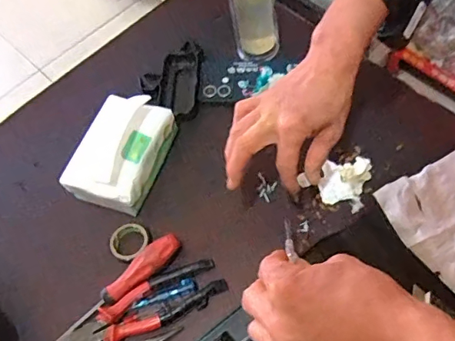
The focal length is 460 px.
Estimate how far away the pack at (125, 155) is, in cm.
60.3
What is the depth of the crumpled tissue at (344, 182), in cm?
59.6
